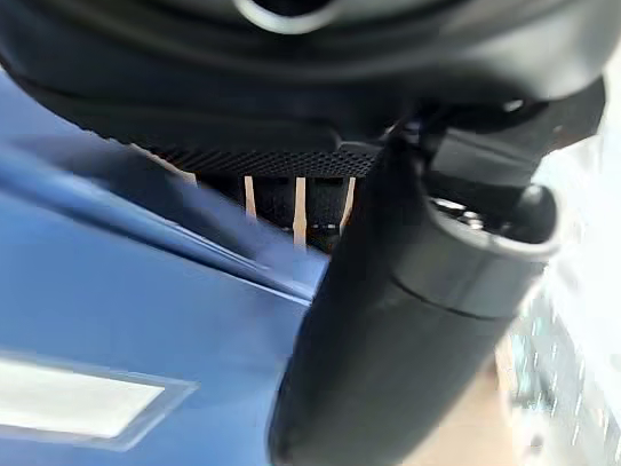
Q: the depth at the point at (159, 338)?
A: ~106 mm
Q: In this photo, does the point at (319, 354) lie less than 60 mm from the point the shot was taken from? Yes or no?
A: No
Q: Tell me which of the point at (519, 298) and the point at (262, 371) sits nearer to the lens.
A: The point at (519, 298)
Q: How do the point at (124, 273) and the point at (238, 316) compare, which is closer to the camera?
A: The point at (124, 273)
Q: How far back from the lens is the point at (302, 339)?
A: ~81 mm
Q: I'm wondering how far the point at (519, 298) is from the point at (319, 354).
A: ~41 mm
